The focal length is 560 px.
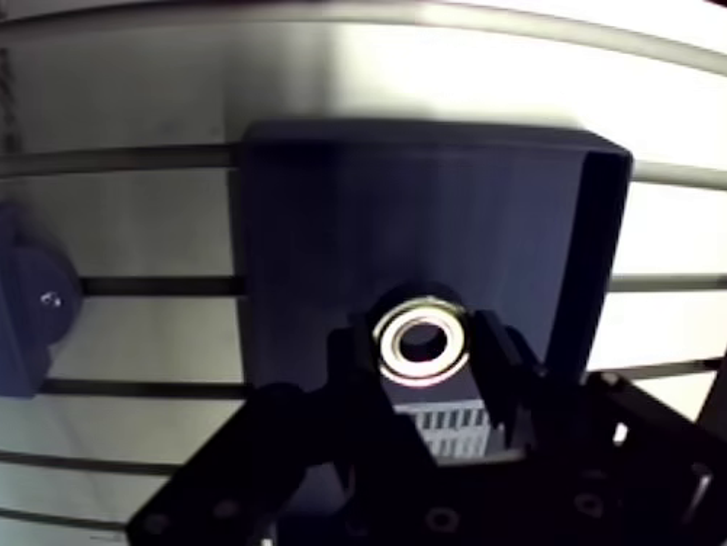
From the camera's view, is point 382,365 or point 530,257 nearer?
point 382,365

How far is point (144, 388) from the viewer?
22.5cm

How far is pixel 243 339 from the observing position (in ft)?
0.70

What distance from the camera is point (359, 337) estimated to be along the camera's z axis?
6.34 inches

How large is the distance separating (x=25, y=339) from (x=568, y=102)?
0.22 m

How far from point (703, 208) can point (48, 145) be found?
265mm

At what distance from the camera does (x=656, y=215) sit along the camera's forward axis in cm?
21.2

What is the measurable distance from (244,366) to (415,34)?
14.2cm

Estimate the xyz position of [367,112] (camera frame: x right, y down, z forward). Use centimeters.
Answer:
(0.2, -5.3, 18.0)

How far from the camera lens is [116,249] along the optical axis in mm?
191

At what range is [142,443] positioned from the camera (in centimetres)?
23.4

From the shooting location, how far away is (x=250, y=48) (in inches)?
6.55

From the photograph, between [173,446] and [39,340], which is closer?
[39,340]

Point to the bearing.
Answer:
(421, 341)

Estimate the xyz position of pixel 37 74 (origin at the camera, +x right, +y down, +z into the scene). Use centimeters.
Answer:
(-11.1, -6.9, 15.9)

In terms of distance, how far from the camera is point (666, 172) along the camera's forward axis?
20.9cm

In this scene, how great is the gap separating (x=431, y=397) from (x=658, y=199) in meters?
0.13

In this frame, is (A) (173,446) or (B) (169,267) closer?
(B) (169,267)
